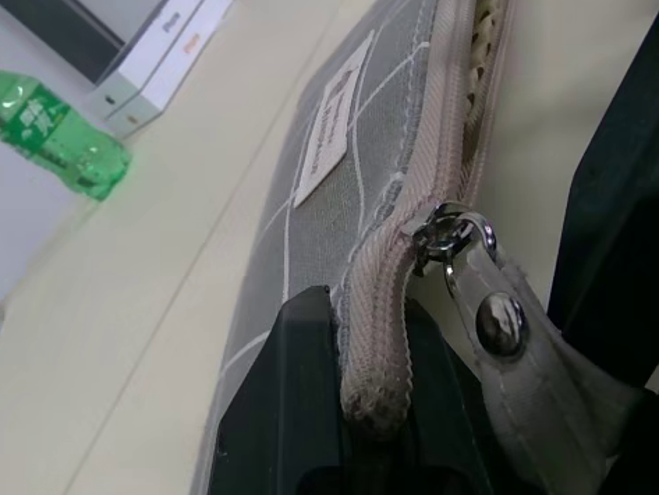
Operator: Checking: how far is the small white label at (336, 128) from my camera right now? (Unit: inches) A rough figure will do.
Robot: It's about 6 inches away.
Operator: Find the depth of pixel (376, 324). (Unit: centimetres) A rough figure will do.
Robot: Its depth is about 7 centimetres.
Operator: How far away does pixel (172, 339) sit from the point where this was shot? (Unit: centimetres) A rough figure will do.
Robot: 24 centimetres or so.
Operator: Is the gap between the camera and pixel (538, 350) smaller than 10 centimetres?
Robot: yep
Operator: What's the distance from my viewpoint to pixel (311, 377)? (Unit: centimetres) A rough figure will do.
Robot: Its depth is about 7 centimetres.
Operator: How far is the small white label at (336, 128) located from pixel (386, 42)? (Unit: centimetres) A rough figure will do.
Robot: Best guess: 3 centimetres.
